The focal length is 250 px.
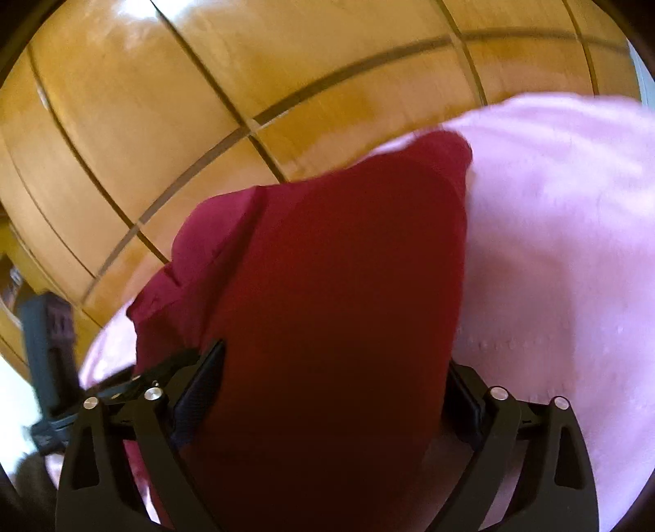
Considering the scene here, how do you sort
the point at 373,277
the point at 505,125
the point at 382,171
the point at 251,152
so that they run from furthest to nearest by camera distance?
the point at 251,152
the point at 505,125
the point at 382,171
the point at 373,277

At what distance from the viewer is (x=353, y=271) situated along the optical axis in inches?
3.72

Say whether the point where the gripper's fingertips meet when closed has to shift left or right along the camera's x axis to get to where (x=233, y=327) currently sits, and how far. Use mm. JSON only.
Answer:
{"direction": "left", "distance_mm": 42}

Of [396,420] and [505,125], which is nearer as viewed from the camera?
[396,420]

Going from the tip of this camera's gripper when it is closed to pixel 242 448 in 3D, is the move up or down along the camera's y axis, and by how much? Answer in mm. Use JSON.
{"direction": "down", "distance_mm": 23}

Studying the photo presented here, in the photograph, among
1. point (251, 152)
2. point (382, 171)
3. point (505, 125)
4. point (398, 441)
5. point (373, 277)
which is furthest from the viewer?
point (251, 152)

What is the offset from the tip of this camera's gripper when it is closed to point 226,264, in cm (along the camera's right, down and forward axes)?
(-6.7, -4.3, 2.8)

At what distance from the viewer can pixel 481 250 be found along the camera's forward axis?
0.13m

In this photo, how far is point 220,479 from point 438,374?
0.09 metres

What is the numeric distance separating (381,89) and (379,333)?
0.37 m

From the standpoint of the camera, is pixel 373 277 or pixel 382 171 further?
pixel 382 171

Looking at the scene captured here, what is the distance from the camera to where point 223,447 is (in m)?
0.07

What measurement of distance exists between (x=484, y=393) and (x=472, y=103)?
1.434ft

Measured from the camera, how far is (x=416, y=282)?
0.09 m

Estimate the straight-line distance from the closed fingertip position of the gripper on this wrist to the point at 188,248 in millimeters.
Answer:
131

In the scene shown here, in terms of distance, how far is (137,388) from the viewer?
11.1cm

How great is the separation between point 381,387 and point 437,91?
0.42m

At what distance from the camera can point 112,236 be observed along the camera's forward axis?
47.2 centimetres

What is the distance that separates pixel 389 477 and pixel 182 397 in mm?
72

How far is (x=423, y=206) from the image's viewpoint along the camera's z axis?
4.30 inches

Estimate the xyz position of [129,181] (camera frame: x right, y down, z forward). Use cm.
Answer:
(-41.3, -19.5, 38.5)

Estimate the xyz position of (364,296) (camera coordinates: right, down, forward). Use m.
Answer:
(0.013, 0.008, 0.088)

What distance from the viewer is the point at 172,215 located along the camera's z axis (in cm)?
44.4

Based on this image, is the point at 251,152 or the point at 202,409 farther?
the point at 251,152

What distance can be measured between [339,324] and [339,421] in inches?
1.28

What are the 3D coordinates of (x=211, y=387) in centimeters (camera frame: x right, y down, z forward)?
(-4.5, 4.4, 8.4)

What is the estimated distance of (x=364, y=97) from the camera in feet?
1.01
